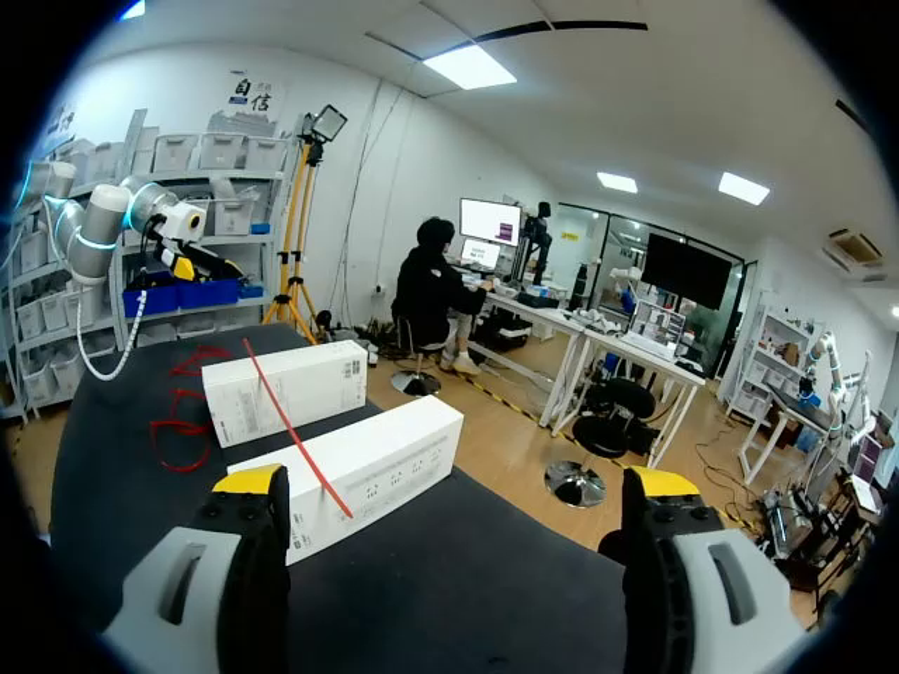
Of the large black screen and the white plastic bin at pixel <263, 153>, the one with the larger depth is the large black screen.
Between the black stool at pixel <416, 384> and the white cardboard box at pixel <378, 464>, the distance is 192.2 cm.
